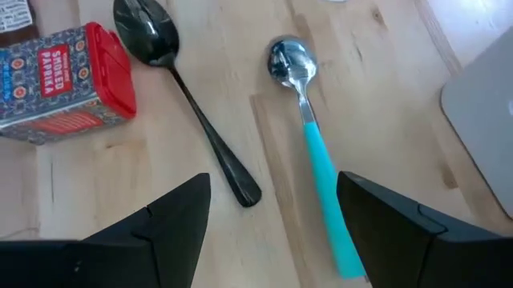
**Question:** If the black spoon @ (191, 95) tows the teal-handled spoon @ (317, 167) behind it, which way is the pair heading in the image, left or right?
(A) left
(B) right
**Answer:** (A)

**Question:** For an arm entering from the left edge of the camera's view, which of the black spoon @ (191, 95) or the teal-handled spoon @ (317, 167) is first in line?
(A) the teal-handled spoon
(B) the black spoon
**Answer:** (B)

